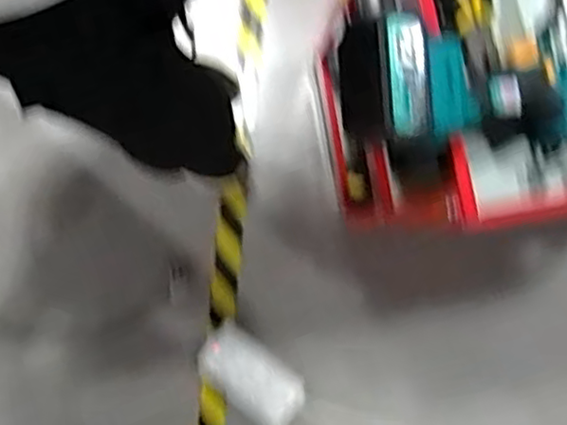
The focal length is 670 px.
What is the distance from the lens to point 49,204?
124.5cm

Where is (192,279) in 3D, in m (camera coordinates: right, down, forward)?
(-0.171, 0.124, 1.267)

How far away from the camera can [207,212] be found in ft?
4.202

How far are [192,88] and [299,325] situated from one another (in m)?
0.671

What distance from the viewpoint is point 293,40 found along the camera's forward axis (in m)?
1.304

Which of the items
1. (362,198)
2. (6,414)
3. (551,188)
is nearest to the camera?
(551,188)

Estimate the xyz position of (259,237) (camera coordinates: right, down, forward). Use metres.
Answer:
(-0.047, 0.047, 1.293)

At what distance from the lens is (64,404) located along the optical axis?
49.86 inches

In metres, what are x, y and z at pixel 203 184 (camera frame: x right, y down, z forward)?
(-0.155, -0.055, 1.282)

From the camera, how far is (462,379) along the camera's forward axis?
131.7cm

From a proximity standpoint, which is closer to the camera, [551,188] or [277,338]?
[551,188]

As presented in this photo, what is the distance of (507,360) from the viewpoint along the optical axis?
4.348ft

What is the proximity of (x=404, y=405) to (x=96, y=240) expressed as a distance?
66.4 cm

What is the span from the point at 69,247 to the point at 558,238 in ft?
3.141

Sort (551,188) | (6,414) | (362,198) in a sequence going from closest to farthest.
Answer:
(551,188) < (362,198) < (6,414)

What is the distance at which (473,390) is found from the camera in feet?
4.313

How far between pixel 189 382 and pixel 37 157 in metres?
0.509

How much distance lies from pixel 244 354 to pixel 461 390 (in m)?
0.427

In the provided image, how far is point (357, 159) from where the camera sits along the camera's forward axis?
3.865 ft

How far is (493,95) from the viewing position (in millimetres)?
590

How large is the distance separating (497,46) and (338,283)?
2.325 ft
